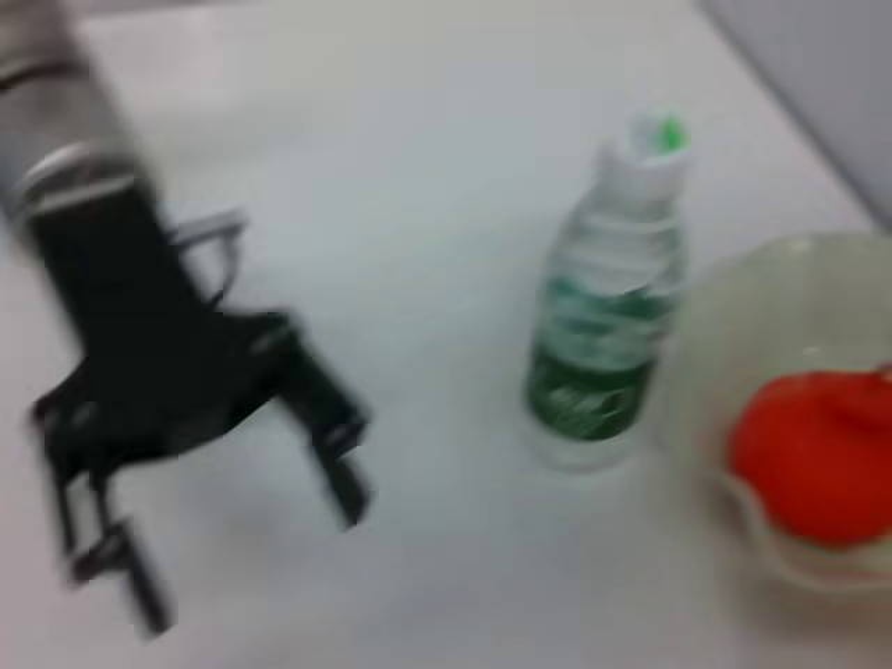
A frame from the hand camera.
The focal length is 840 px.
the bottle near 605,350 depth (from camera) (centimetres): 35.3
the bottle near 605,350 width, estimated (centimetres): 5.7
